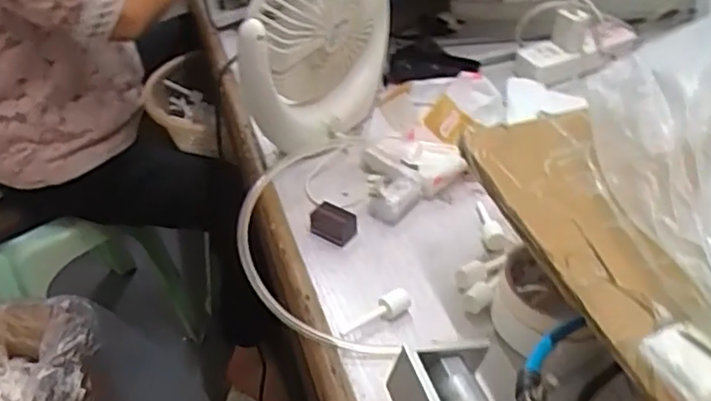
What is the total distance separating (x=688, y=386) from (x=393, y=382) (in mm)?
164

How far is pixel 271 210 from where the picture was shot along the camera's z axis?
0.612 metres

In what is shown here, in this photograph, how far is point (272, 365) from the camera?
3.805 feet

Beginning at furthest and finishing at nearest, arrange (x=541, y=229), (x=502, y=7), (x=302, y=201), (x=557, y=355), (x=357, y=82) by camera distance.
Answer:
(x=502, y=7), (x=357, y=82), (x=302, y=201), (x=557, y=355), (x=541, y=229)

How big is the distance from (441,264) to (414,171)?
10.7cm

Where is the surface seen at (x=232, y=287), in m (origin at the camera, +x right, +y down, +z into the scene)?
(-0.248, 0.174, 1.284)

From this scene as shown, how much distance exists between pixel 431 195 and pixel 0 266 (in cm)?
80.3

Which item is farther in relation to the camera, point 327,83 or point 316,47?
point 327,83

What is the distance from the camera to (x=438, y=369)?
387 mm

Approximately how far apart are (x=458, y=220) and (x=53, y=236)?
715 millimetres

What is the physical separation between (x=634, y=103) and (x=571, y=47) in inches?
18.24

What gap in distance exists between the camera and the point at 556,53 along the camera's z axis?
31.32 inches

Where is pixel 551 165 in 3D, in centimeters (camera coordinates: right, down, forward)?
(13.5, -2.4, 44.0)

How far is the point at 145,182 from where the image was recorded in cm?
108.2

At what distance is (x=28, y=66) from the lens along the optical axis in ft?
2.969

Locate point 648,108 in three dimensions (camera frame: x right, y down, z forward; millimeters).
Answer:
(171, -54, 373)

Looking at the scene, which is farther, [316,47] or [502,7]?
[502,7]

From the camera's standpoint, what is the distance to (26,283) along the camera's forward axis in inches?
40.12

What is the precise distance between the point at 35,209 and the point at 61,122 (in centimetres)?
19.2

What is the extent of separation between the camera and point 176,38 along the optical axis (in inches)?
49.98

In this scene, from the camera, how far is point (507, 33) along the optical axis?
88.6cm

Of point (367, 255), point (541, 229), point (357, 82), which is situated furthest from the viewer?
point (357, 82)

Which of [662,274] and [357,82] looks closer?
[662,274]
